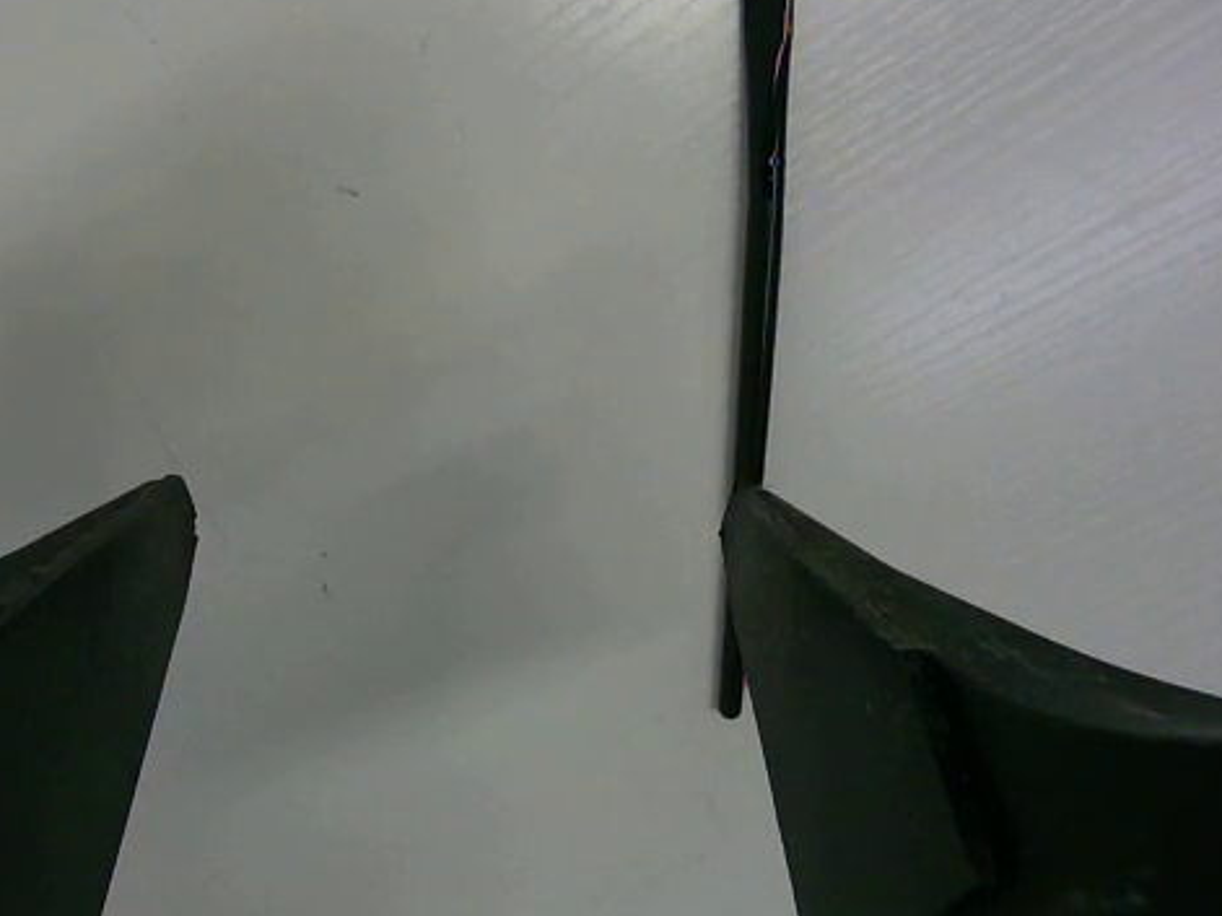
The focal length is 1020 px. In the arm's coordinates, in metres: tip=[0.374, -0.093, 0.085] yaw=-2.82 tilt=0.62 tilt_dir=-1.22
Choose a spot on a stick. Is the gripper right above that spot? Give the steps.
Stick: at (766, 195)
Spot straight below the gripper: (476, 374)
Error right in the image ≈ 0.060 m
Error up in the image ≈ 0.039 m
Image right, in the arm's axes = (cos(yaw), sin(yaw)) = (cos(-2.82), sin(-2.82)) = (-0.949, -0.316)
Image up, in the arm's axes = (-sin(yaw), cos(yaw)) = (0.316, -0.949)
Move = error right · image right + error up · image up = 0.060 · (-0.949, -0.316) + 0.039 · (0.316, -0.949) = (-0.045, -0.056) m
Target = tip + move = (0.374, -0.093) + (-0.045, -0.056) = (0.329, -0.149) m
Length of the move = √((-0.045)² + (-0.056)²) = 0.072 m
Lined up (within 0.02 m)? 0.072 ≥ 0.02, so no
